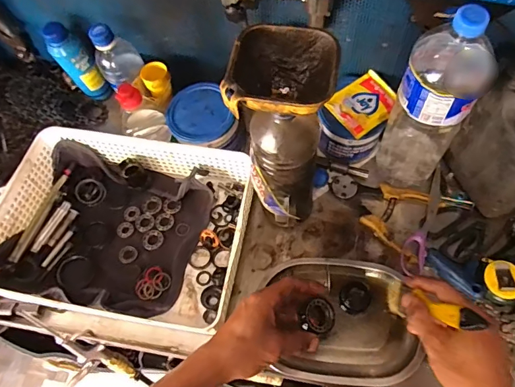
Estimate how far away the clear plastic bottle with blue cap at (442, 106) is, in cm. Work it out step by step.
Edge pixels: (488, 12), (379, 175)
True size ≈ 25.1 cm
Size in the image = sqrt((488 - 379)^2 + (175 - 12)^2) = 196 px
Focal length ≈ 420 px
Depth = focal length * true size / size in the image = 420 * 25.1 / 196 = 53.8 cm
